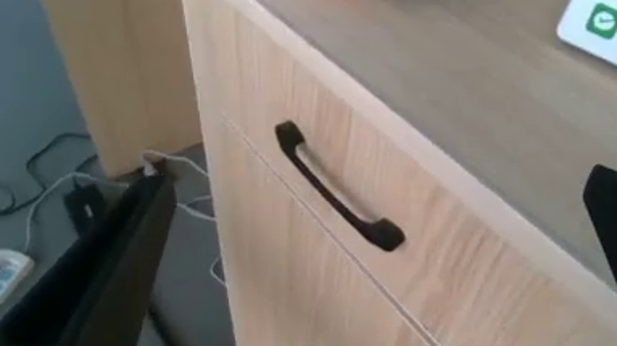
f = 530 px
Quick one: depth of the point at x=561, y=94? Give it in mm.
251 mm

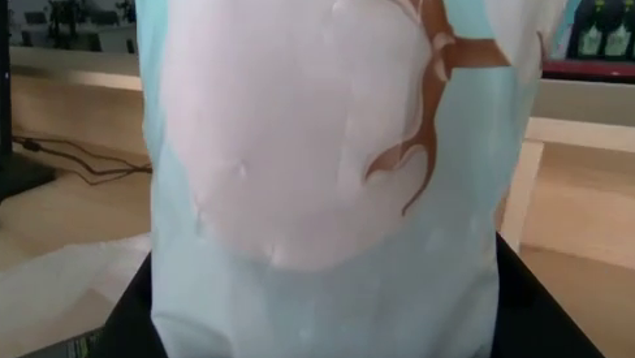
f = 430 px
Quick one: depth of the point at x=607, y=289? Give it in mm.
379 mm

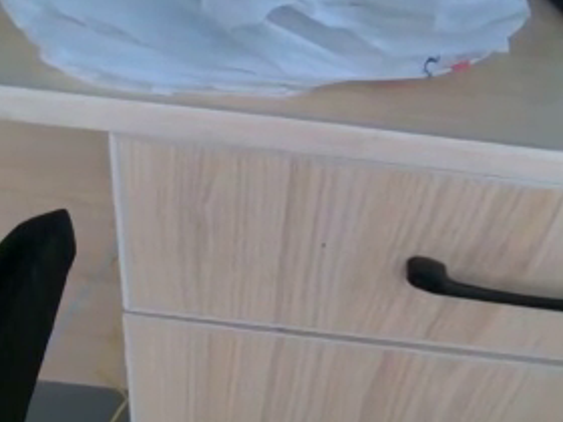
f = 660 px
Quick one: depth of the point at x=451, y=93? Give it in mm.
332 mm

